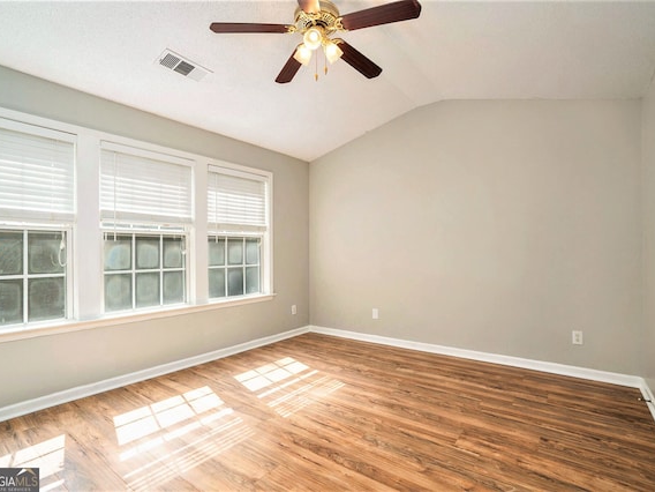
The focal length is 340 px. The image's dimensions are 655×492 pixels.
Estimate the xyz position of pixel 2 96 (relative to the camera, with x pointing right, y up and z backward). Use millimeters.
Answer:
(-2356, 1085, -2560)

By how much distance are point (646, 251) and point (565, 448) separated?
6.10 ft

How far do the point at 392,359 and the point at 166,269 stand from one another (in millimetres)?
2605

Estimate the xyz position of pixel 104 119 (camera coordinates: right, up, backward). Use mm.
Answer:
(-1951, 1106, -3064)

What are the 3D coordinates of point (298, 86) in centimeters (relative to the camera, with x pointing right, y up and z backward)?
(-28, 154, -333)

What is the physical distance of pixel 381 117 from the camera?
4.27 m

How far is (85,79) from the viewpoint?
2.78m

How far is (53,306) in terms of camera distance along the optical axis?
2.86 metres

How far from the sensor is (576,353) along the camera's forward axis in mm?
3288

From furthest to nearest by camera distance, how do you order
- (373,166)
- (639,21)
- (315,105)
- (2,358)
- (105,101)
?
1. (373,166)
2. (315,105)
3. (105,101)
4. (2,358)
5. (639,21)

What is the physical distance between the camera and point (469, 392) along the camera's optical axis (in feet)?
9.65

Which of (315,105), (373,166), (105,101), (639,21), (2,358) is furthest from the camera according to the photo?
(373,166)

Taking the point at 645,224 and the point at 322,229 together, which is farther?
the point at 322,229

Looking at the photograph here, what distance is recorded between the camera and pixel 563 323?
334 cm

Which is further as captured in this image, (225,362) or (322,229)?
(322,229)

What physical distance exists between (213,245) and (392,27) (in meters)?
2.83

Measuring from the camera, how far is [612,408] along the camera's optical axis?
103 inches

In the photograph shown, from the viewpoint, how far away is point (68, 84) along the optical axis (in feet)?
9.27

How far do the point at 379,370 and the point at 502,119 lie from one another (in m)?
2.94

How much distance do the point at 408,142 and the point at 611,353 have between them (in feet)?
9.92

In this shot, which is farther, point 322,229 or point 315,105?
point 322,229

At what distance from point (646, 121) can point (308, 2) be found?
9.60 ft

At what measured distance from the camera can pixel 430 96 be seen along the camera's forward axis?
153 inches
